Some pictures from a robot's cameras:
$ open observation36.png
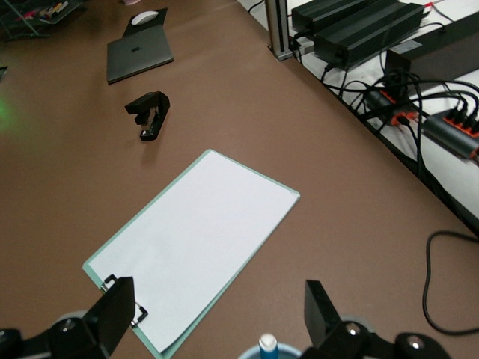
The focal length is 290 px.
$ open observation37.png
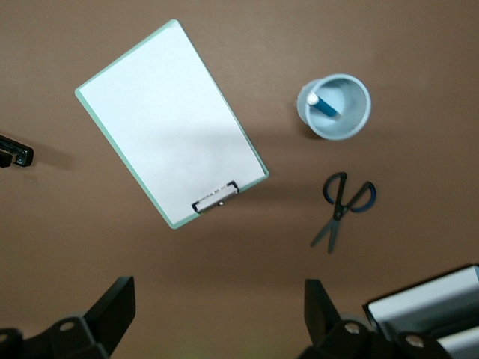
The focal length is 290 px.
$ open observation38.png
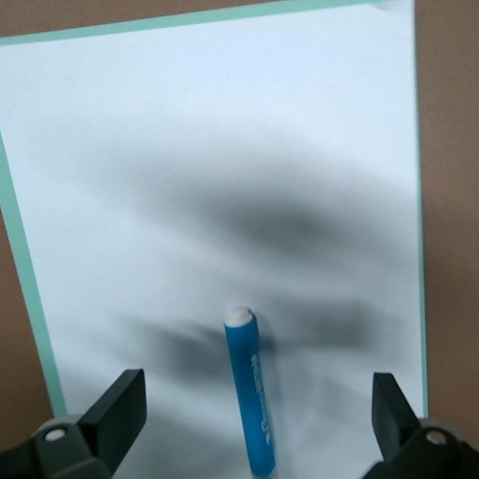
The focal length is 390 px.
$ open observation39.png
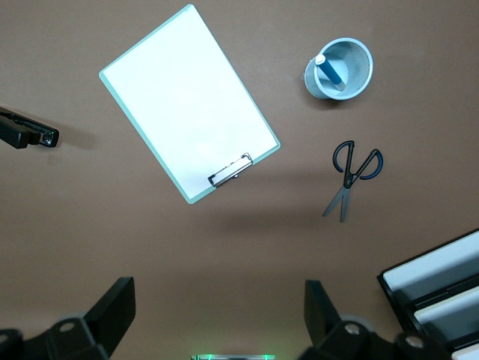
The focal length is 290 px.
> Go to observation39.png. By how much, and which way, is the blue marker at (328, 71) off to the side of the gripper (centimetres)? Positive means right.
+15.3
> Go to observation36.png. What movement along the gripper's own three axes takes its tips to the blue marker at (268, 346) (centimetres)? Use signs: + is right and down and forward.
[+3.4, +8.7, +6.6]
